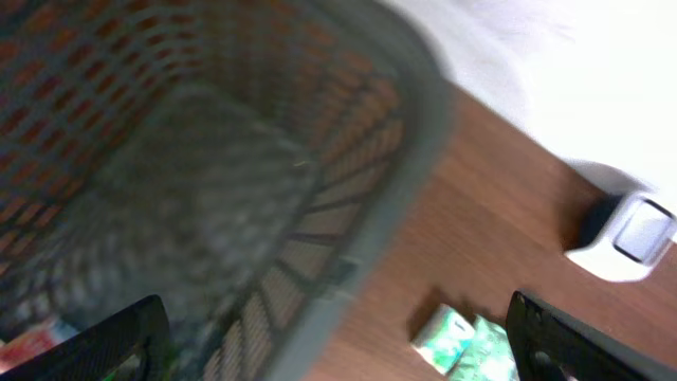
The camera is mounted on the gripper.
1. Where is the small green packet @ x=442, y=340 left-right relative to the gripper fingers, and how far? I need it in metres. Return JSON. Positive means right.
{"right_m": 0.135}
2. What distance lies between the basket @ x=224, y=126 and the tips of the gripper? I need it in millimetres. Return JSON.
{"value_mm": 389}
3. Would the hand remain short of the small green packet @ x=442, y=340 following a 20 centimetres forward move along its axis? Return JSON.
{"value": true}
